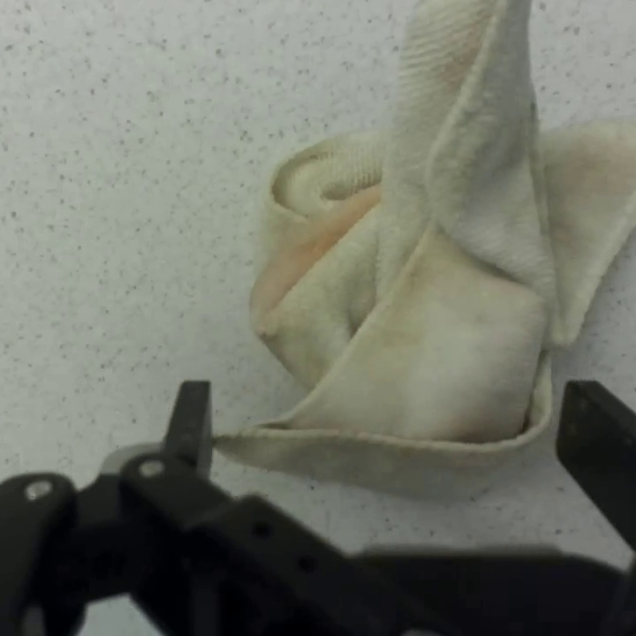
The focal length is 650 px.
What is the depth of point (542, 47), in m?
0.220
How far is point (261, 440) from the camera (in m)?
0.220
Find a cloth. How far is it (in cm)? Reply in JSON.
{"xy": [452, 219], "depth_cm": 19.4}
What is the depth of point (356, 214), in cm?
22.9
